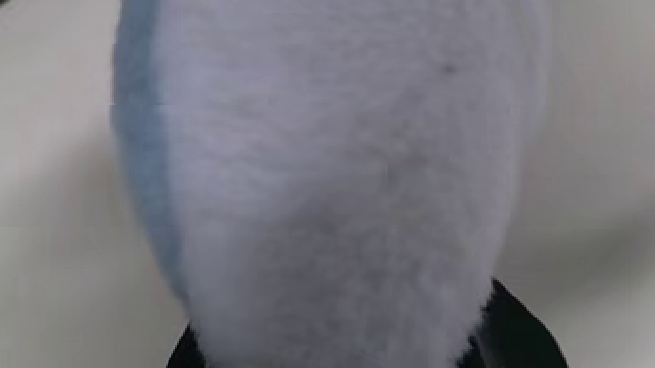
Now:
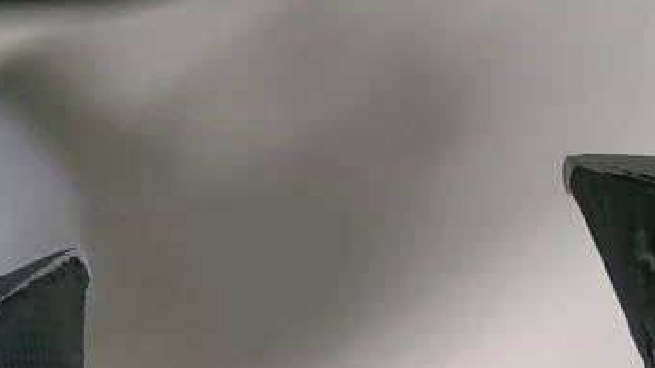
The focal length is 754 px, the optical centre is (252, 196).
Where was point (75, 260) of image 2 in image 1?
on the gripper
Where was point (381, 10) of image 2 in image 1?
out of view
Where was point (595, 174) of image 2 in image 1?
on the gripper
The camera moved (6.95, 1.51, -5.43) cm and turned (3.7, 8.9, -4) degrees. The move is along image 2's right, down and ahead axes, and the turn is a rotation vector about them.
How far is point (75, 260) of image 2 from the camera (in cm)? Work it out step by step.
Match in image 1: it moves with the camera, so can't triangulate
Depth by eye ≈ 10.6 cm
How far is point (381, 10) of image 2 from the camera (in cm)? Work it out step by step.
Match in image 1: out of view, so can't triangulate
Depth by eye ≈ 22.2 cm
